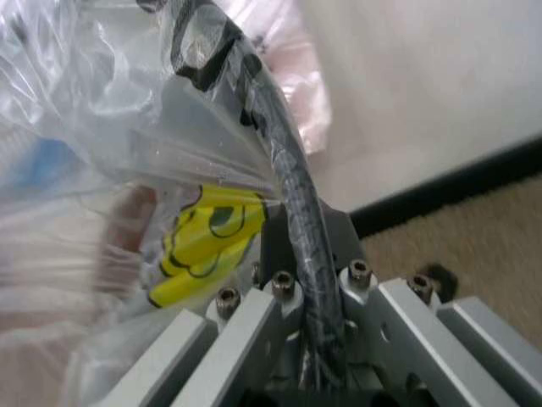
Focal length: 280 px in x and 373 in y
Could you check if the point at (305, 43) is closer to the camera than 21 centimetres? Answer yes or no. no
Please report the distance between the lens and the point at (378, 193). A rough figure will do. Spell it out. forty-five centimetres
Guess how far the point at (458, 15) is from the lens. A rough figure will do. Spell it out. thirty-two centimetres
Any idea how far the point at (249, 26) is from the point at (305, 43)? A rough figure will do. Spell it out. six centimetres
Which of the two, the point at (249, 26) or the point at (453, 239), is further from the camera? the point at (453, 239)
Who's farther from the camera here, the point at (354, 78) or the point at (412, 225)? the point at (412, 225)
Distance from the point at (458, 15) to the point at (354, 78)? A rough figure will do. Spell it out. thirteen centimetres
